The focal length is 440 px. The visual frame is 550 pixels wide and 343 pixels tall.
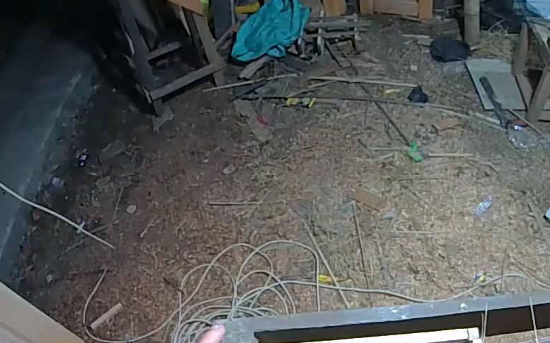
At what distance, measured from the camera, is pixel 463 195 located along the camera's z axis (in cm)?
148.3

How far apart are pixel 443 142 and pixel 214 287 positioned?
3.440 feet

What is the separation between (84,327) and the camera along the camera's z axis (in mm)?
1343

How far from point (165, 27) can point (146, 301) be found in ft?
5.332

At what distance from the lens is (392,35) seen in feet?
7.207

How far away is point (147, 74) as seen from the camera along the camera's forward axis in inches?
79.71

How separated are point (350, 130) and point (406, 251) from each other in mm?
591

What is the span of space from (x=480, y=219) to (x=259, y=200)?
803 mm

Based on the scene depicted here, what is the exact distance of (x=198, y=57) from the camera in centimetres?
222.1

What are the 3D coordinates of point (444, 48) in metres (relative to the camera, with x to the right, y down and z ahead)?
(0.856, -0.668, 2.068)

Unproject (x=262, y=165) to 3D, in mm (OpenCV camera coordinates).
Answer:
(-50, -25, 1696)

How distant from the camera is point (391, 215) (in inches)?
57.23

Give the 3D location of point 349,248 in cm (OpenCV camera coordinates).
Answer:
(24.5, 25.1, 139.9)

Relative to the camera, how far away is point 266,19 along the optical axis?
2.095 meters

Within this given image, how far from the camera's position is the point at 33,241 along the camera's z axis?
1709mm

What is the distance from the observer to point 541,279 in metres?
1.216
